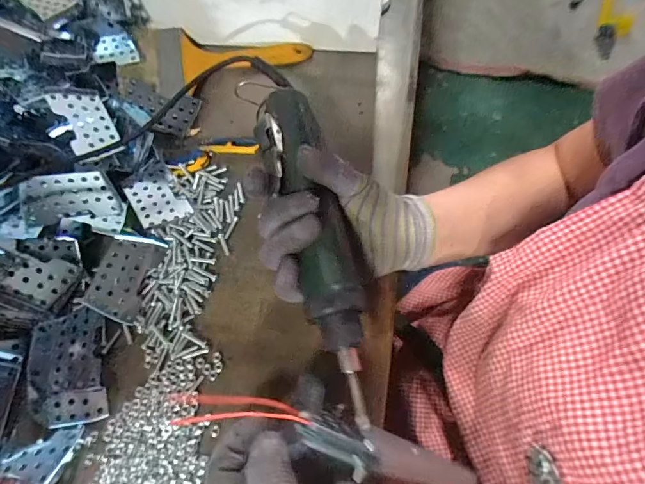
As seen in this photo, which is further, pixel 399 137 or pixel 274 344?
pixel 399 137

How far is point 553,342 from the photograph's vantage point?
250 millimetres

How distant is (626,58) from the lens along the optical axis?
52.59 inches

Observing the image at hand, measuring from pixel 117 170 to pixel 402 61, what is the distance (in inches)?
12.21

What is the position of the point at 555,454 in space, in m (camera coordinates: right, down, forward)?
(0.132, 0.120, 0.223)

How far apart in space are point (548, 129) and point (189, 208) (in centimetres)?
123.8

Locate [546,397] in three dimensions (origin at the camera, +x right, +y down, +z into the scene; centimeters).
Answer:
(13.6, 9.5, 23.9)

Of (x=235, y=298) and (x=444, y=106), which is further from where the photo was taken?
(x=444, y=106)

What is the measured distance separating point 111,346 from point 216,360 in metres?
0.09

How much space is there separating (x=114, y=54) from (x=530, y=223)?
0.43 metres

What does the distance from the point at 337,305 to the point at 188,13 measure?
347 millimetres

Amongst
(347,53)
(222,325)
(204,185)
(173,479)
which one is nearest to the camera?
(173,479)

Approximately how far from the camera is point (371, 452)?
0.22m

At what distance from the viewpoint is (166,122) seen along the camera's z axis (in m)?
0.39

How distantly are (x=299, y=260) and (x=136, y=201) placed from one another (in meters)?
0.18

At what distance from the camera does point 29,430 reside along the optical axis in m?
0.29

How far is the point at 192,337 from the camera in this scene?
1.036 ft

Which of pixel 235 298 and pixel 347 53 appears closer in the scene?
pixel 235 298

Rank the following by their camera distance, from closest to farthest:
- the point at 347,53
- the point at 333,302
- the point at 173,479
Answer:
the point at 333,302 < the point at 173,479 < the point at 347,53

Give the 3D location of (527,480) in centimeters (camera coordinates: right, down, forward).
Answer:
(13.0, 15.1, 24.9)

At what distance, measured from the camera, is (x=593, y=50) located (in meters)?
1.31

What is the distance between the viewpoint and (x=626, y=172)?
24.0 centimetres

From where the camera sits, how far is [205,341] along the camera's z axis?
317 millimetres
